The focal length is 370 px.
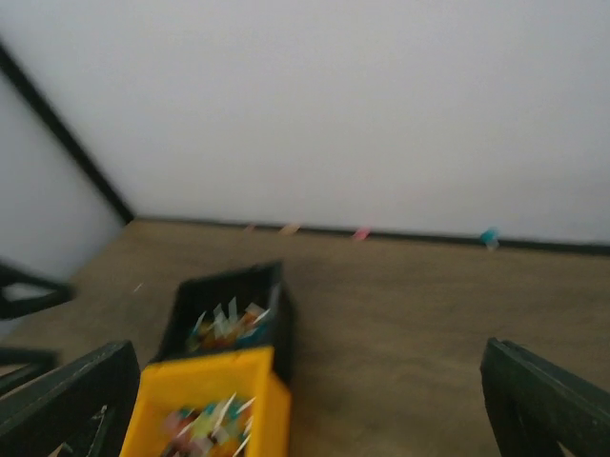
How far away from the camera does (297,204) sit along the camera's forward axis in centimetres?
61.1

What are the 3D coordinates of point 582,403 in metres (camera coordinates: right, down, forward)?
(0.047, 0.030, 0.062)

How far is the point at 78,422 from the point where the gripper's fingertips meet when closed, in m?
0.051

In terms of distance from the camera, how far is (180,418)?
39.9cm

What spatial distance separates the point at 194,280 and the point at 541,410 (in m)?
0.438

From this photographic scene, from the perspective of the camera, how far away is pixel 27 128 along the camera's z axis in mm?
727

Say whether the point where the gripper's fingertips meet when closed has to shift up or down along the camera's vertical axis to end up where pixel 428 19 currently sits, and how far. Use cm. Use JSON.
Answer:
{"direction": "up", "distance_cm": 23.0}

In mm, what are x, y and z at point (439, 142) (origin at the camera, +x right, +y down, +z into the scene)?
(157, -99, 426)

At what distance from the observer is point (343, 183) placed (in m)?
0.536

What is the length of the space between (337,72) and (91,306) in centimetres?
56.4

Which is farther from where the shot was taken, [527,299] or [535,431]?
[527,299]

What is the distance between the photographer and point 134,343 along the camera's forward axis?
1.752ft

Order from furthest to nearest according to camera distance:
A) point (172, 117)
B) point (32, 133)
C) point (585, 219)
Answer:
point (32, 133), point (172, 117), point (585, 219)

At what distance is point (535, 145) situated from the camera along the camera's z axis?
1.250 feet

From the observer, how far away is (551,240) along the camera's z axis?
0.449 metres

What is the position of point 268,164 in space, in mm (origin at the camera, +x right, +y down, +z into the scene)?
(-54, -100, 577)

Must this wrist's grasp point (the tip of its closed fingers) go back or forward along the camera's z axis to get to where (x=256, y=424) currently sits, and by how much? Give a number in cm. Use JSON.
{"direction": "forward", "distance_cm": 20.5}

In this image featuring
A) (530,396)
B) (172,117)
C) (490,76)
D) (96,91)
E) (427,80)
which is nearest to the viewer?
(530,396)

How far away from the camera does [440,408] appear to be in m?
0.332

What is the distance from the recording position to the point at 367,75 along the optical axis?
40.9cm

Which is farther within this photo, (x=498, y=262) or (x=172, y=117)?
(x=172, y=117)

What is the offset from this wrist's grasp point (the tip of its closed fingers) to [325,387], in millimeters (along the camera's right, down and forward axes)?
(22, 131, 291)

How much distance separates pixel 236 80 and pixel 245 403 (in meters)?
0.393

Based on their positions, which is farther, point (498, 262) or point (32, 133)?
point (32, 133)

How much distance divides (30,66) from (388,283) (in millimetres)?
739

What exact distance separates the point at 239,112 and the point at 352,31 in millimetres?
207

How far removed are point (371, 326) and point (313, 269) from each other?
132 millimetres
